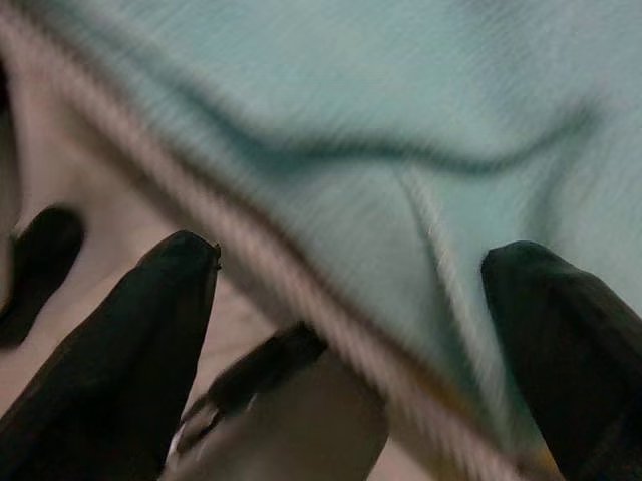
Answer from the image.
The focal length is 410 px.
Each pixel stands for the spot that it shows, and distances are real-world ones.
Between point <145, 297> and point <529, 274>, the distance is 2.8 in.
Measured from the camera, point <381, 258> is 3.8 in away.
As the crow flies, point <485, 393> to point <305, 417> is 4.0 in.
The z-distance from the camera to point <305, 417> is 6.9 in.
